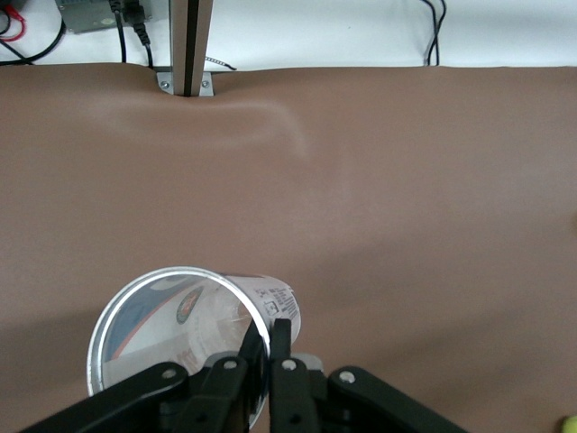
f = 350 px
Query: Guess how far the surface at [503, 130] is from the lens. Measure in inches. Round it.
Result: About 29 in.
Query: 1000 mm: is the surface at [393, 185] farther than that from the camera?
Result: No.
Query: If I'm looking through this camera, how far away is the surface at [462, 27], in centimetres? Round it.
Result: About 74 cm.
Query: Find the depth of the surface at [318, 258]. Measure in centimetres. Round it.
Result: About 57 cm.
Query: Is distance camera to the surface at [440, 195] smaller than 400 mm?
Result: No.
